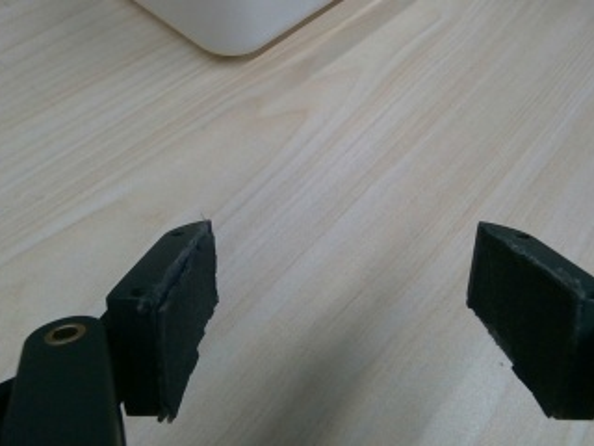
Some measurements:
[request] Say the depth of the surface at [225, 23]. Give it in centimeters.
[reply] About 18.0 centimeters from the camera.
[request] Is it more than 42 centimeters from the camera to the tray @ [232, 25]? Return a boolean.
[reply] false
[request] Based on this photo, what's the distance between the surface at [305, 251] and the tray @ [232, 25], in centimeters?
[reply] Around 10.8 centimeters.
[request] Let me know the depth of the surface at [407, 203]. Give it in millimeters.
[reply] 169 millimeters, roughly.
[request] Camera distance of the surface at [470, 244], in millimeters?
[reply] 161 millimeters from the camera.
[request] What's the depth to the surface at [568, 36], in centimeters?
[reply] Estimated at 22.9 centimeters.
